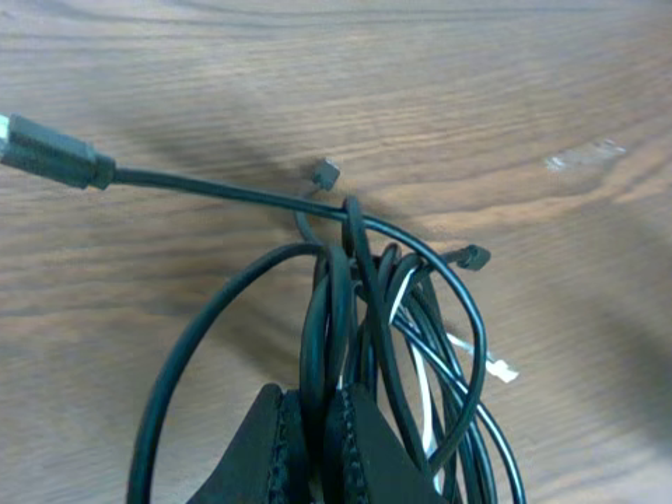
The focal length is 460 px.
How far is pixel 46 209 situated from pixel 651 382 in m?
0.40

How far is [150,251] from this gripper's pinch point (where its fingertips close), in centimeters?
19.5

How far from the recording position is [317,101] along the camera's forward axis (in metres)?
0.33

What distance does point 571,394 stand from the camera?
0.29 metres

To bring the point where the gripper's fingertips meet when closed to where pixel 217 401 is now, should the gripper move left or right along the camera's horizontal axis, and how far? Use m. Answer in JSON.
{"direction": "left", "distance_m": 0.058}

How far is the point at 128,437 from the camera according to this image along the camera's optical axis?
0.22m

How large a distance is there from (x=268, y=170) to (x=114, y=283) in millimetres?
117

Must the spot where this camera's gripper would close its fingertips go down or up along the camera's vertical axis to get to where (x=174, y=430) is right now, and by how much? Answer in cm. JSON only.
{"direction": "down", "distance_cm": 5.8}

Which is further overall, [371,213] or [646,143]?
[646,143]

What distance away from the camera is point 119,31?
304mm

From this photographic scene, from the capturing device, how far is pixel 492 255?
316mm

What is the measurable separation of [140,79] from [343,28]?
16.1 cm

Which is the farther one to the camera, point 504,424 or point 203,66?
point 203,66

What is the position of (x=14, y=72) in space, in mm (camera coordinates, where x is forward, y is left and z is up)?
(275, 202, 113)

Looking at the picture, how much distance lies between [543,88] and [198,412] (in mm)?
367

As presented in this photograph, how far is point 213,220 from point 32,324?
0.363 ft

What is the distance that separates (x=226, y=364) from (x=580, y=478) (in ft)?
0.73

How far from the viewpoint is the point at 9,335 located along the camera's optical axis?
0.22 meters

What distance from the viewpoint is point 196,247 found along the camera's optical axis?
26.6cm

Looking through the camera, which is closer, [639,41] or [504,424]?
[504,424]

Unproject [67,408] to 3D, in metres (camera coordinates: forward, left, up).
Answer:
(0.220, 0.134, -0.078)

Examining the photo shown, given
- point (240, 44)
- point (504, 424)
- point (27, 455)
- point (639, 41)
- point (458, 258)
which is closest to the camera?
point (27, 455)

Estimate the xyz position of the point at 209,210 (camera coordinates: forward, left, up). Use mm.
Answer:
(275, 78, 25)

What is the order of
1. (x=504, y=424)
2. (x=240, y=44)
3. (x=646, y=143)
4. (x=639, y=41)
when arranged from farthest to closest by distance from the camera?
(x=639, y=41) → (x=646, y=143) → (x=240, y=44) → (x=504, y=424)

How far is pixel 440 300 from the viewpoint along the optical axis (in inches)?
11.59

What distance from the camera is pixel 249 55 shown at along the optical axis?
325 millimetres

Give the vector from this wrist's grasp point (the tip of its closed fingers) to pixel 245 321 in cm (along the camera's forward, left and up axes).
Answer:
(16.3, 4.7, -0.6)
